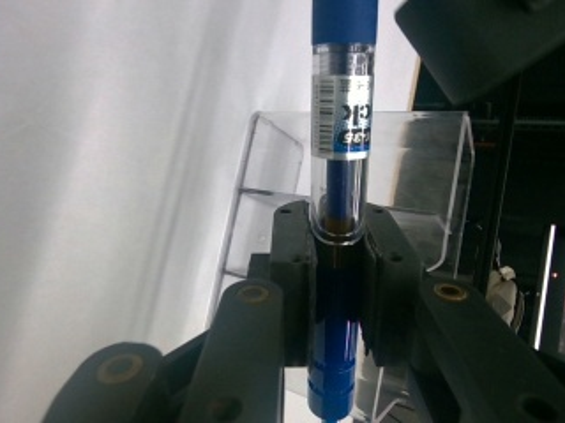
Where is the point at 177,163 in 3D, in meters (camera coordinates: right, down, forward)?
(-0.043, -0.020, 0.158)

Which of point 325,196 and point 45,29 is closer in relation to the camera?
point 325,196

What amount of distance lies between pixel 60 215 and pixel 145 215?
32 millimetres

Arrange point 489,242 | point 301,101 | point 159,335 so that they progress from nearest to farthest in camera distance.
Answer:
point 159,335
point 301,101
point 489,242

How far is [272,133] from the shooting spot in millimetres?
199

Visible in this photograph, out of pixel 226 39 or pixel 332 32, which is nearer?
pixel 332 32

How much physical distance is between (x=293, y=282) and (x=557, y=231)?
1.60 metres

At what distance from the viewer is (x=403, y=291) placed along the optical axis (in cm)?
7.6

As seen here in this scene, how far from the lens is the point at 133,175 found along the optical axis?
140 mm

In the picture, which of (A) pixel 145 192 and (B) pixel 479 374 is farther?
(A) pixel 145 192

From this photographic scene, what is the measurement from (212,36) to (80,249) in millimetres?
103

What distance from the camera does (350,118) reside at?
7.8 centimetres

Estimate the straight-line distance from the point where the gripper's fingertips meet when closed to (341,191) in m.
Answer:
0.03

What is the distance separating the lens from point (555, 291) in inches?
50.15

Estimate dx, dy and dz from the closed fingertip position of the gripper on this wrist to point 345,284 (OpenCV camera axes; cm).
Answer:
(0.2, 1.1, -2.3)

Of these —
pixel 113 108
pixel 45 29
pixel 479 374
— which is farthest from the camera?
pixel 113 108

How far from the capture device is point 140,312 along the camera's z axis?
15.1 centimetres

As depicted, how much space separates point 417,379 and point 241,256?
12.3 cm

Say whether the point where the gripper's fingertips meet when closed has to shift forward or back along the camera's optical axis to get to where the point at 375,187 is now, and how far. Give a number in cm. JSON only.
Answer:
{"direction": "forward", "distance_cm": 4.6}

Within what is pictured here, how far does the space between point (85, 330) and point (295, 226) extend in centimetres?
8.8

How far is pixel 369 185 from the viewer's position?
0.522 feet

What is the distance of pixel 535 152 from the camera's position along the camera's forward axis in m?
1.51

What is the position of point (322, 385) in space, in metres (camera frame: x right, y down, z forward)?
(0.010, 0.045, 0.099)

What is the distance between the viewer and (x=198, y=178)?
169 millimetres

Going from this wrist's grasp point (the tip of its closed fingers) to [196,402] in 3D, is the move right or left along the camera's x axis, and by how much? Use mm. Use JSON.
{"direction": "left", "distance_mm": 23}

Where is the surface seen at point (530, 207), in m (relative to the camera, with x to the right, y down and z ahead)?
(0.935, -0.017, 1.410)

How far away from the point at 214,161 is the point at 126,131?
4.8cm
